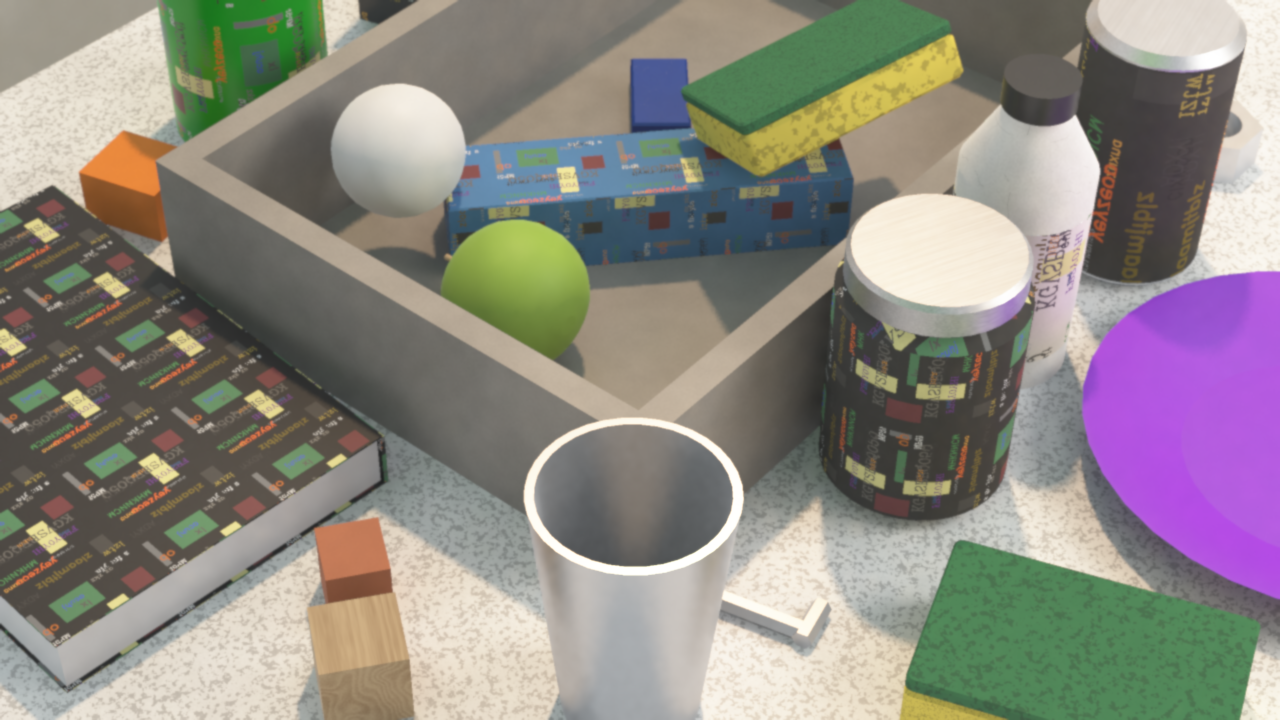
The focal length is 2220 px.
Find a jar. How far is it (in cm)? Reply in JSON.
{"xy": [925, 356], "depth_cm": 80.6}
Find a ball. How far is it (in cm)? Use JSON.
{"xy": [398, 150], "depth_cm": 91.6}
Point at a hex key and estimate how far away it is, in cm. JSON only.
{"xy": [779, 620], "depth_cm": 82.4}
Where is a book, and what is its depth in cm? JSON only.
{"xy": [143, 444], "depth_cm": 86.1}
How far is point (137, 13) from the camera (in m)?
1.331
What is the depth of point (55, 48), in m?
1.292
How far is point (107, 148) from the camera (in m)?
1.000
